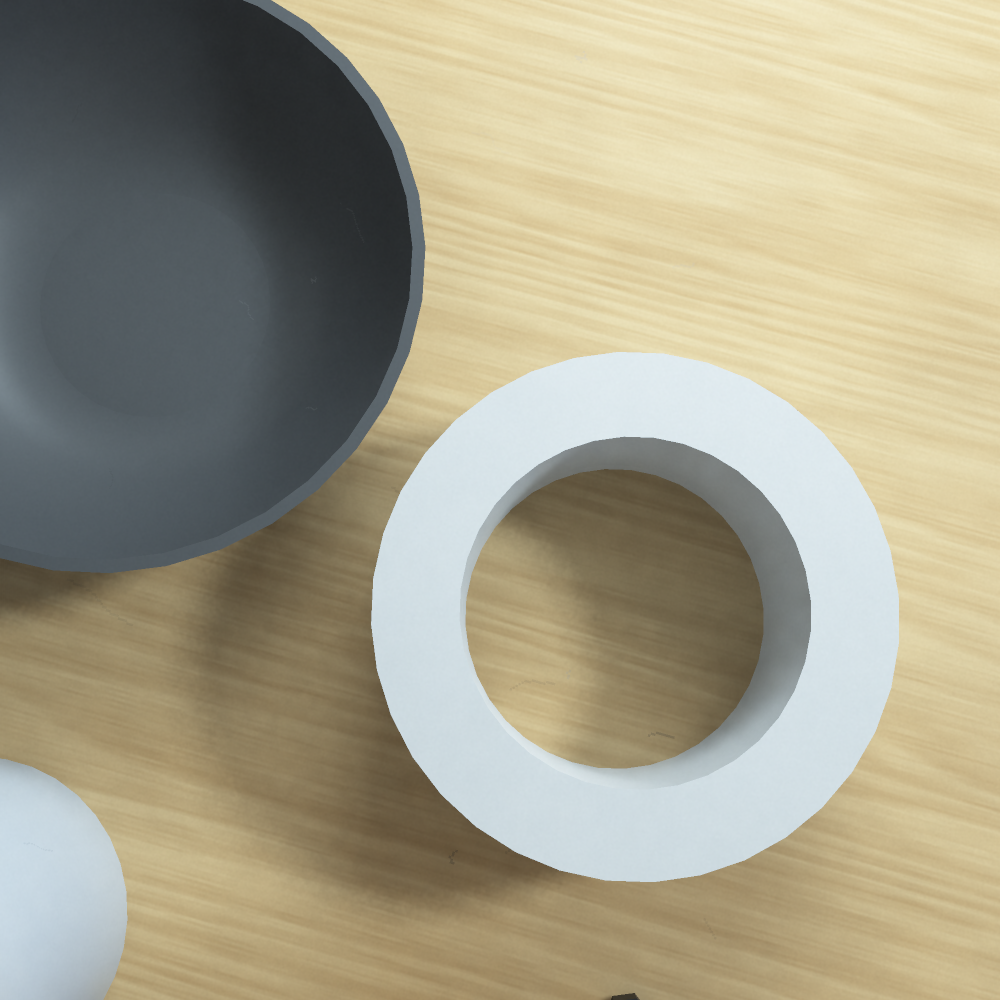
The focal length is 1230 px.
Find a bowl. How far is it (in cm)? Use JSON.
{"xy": [188, 274], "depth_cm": 32.1}
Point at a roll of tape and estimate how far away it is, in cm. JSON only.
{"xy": [795, 565], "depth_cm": 27.4}
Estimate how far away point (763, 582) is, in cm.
31.0
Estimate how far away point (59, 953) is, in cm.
25.8
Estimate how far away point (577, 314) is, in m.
0.324
